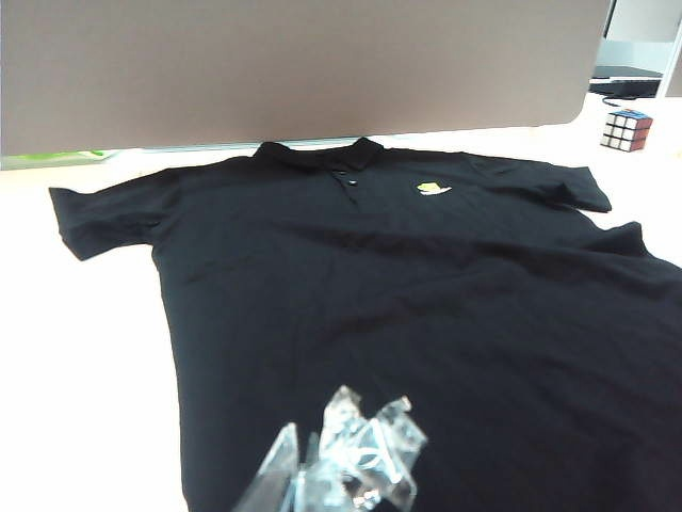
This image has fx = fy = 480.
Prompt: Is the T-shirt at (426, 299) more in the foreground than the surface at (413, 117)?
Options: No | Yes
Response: Yes

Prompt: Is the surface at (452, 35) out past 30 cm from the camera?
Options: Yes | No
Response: Yes

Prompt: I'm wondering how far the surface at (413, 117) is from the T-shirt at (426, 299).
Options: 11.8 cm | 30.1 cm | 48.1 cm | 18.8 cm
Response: 48.1 cm

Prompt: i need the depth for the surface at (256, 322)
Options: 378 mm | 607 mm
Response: 378 mm

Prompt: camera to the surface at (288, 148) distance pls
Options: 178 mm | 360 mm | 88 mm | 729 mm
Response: 729 mm

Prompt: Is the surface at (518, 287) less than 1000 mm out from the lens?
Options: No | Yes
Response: Yes

